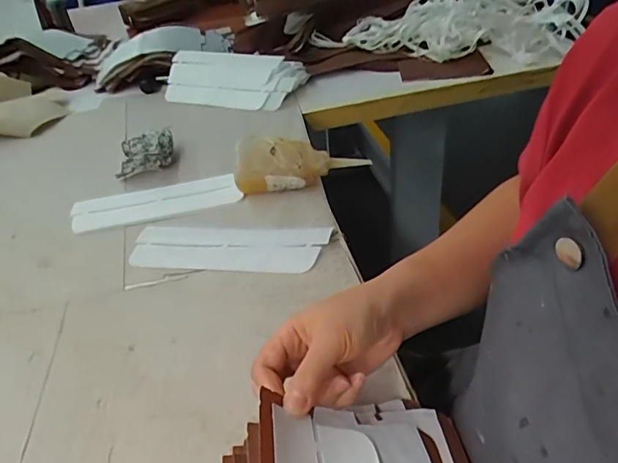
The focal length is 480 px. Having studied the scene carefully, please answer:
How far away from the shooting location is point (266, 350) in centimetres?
31.6

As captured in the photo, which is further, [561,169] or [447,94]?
[447,94]

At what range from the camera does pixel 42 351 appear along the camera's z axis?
438 mm

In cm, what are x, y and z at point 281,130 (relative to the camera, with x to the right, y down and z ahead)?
(-4.3, -15.7, 74.0)

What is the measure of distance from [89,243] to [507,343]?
1.612 ft

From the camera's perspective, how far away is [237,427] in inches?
14.13

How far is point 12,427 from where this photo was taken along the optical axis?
0.380 m

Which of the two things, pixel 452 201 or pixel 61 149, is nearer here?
pixel 61 149

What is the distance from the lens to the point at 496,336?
250 millimetres

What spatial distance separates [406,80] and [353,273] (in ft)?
1.459

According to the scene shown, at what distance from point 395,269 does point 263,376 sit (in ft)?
0.419

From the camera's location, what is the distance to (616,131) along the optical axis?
0.217 m

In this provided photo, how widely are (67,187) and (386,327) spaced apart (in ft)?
2.563

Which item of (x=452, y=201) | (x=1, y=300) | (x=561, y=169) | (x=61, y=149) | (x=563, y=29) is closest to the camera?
(x=561, y=169)

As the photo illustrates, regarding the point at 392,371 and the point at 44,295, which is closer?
the point at 392,371

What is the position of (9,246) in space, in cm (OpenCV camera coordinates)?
(-36.9, 1.8, 58.5)

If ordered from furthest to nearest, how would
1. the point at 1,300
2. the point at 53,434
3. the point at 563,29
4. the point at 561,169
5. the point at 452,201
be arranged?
1. the point at 452,201
2. the point at 563,29
3. the point at 1,300
4. the point at 53,434
5. the point at 561,169

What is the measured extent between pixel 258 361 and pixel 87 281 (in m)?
0.290

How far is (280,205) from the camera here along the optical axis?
584mm

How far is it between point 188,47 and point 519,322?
2.880ft

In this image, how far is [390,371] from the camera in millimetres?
374

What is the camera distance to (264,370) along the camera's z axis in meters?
0.309

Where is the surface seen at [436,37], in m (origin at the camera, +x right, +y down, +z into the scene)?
(0.215, -0.326, 0.802)
